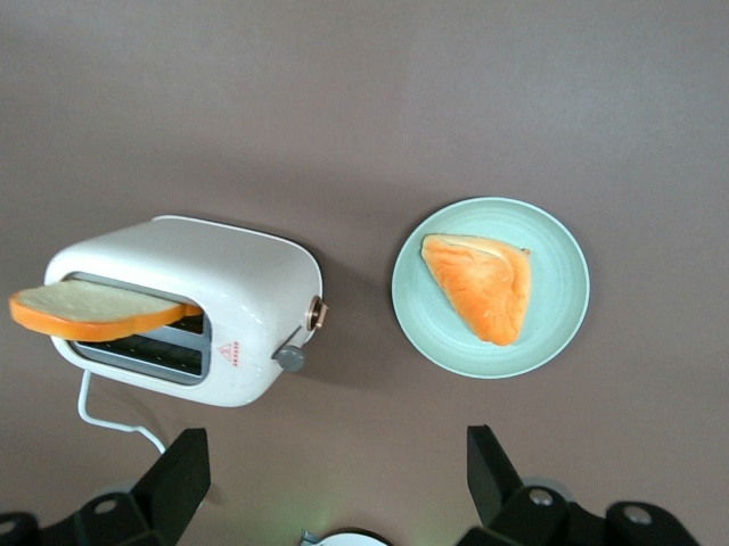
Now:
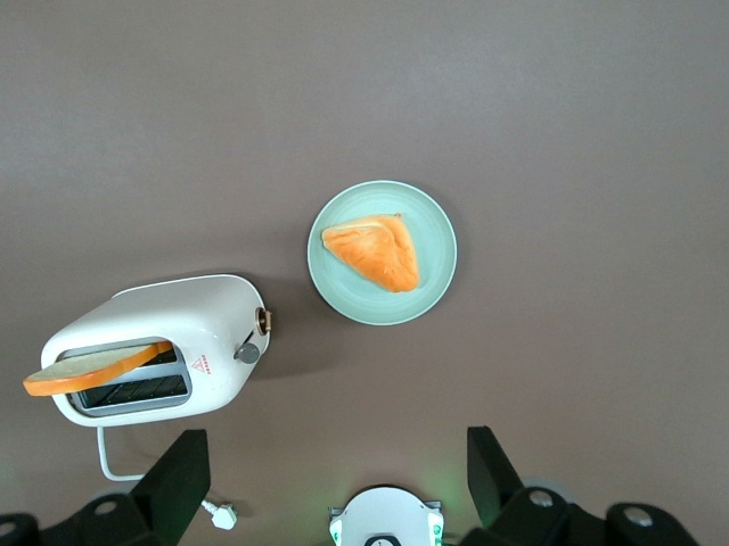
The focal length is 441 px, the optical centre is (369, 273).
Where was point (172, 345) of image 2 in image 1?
[203, 314]
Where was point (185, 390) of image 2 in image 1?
[199, 368]
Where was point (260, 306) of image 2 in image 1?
[318, 295]
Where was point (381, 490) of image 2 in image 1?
[367, 539]
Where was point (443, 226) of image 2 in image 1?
[576, 286]
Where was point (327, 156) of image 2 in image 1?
[469, 147]
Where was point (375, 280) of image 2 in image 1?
[467, 318]
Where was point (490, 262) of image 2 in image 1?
[611, 348]
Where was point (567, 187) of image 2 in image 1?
out of view
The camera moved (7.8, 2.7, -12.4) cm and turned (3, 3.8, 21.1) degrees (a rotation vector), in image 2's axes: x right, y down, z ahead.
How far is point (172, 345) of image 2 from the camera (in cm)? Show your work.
In image 1: (203, 314)
Lens distortion: small
With the camera's turn undone = (203, 314) rotated by (-3, -3.8, -21.1) degrees = (199, 403)
Disparity in y = 403 - 345 = 58 px
Pixels from centre = 403 - 273 = 130 px
Depth = (focal length × move down - pixels from centre × move ahead) / disparity = (441 × 2.7 - 130 × (-12.4)) / 58 = (1190.7 - (-1612)) / 58 = 2802.7 / 58 = 48.3 cm
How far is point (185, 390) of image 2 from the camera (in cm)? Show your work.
In image 1: (199, 368)
Lens distortion: small
With the camera's turn undone = (199, 368) rotated by (-3, -3.8, -21.1) degrees = (214, 458)
Disparity in y = 458 - 390 = 68 px
Pixels from centre = 458 - 273 = 185 px
Depth = (focal length × move down - pixels from centre × move ahead) / disparity = (441 × 2.7 - 185 × (-12.4)) / 68 = (1190.7 - (-2294)) / 68 = 3484.7 / 68 = 51.2 cm
